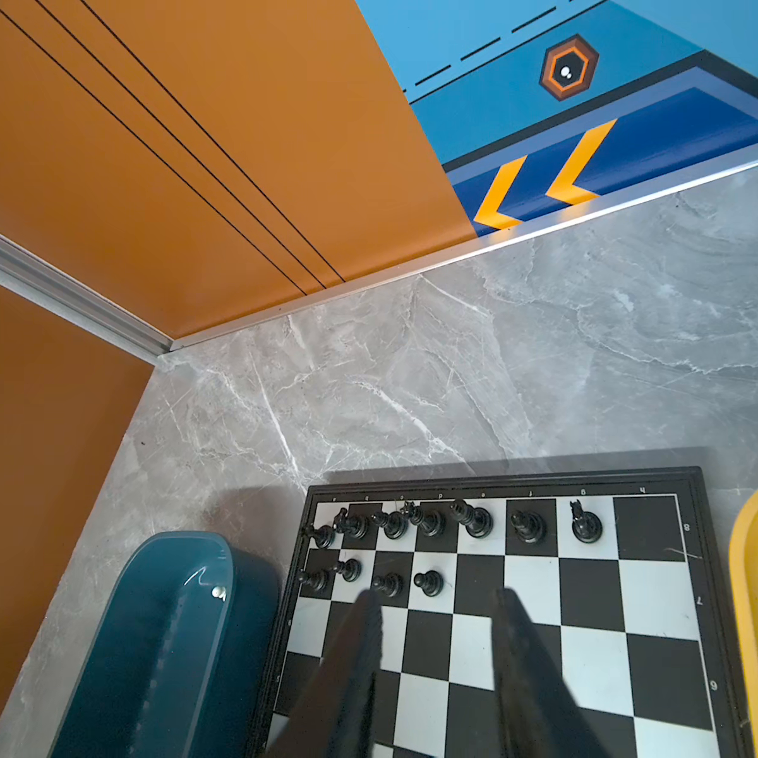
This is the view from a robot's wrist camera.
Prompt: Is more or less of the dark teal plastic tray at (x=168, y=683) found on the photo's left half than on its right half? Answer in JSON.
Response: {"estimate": "more"}

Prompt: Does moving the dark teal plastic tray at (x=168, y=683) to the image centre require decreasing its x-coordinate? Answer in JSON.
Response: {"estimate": "no"}

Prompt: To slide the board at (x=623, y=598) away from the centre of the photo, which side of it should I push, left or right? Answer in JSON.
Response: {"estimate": "left"}

